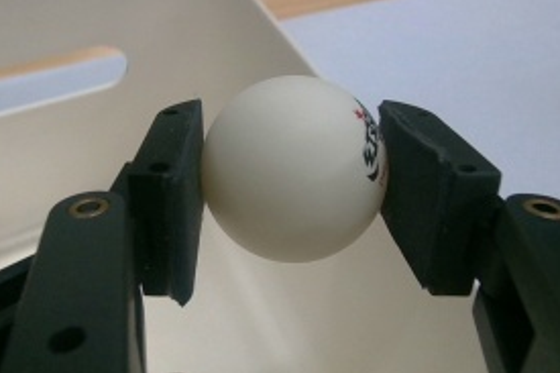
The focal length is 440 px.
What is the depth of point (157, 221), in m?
0.081
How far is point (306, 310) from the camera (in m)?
0.226
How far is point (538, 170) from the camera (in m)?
0.338
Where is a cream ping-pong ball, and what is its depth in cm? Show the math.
Pixel: (294, 149)
Endpoints: (294, 76), (294, 261)
Size in the image = 261 - 76 = 185 px
Physical size ≈ 4.2 cm
Distance from the camera = focal length * physical size / size in the image = 440 * 4.2 / 185 = 10.0 cm
